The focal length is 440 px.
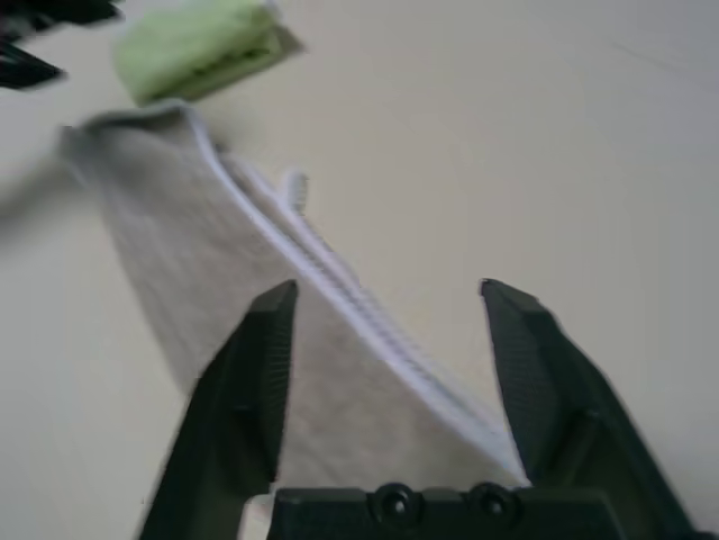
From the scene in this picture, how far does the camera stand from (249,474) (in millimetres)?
81

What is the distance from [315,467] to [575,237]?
198 millimetres

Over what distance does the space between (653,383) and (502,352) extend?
166 millimetres

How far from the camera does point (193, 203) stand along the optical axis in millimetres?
323

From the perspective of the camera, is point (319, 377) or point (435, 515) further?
point (319, 377)

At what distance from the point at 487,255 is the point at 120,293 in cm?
24.6

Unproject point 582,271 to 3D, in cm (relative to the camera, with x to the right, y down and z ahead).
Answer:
(13.1, 0.1, 25.1)

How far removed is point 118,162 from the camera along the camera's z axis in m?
0.357

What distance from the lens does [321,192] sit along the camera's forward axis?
1.026 ft

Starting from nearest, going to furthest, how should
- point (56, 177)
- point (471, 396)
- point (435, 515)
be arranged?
1. point (435, 515)
2. point (471, 396)
3. point (56, 177)

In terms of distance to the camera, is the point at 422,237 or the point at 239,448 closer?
the point at 239,448

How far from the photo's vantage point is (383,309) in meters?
0.266

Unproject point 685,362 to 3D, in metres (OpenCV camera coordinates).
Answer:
(0.167, 0.047, 0.220)

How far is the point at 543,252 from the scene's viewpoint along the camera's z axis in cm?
26.0

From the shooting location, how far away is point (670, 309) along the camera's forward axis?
23.1 cm

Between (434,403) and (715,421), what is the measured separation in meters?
0.131

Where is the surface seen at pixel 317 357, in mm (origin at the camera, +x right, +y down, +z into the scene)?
(-21, 51, 258)

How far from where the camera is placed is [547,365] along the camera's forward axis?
0.271 feet

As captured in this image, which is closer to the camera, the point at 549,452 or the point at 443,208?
the point at 549,452

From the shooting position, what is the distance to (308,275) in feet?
0.922

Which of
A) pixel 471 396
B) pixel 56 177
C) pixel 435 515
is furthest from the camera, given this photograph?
pixel 56 177

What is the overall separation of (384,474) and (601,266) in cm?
16.6

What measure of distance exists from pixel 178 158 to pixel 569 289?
11.54 inches
